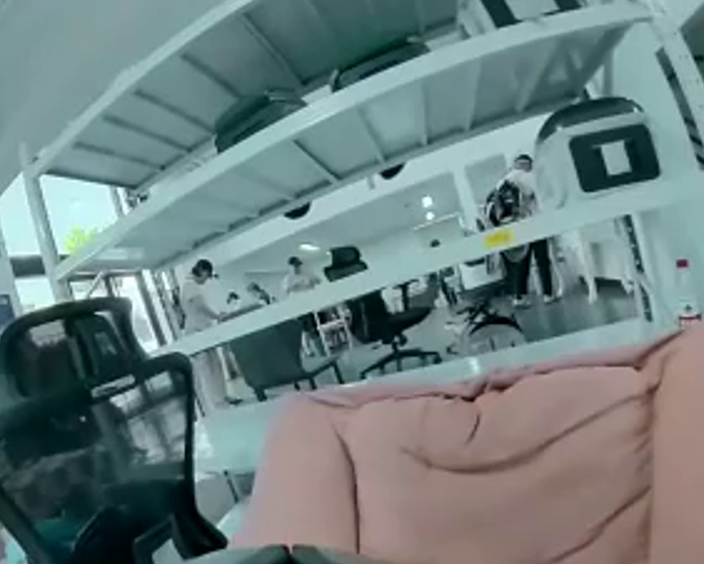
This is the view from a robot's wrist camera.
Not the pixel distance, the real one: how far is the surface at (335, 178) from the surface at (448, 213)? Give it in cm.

About 544.9 centimetres.

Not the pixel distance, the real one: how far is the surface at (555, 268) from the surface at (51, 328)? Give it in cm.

About 447.8 centimetres.

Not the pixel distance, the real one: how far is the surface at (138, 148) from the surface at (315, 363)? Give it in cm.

About 127.6 centimetres.

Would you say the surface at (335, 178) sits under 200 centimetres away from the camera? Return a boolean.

True

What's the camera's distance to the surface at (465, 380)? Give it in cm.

About 47.3 centimetres.

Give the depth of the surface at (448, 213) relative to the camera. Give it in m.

About 6.569 metres.

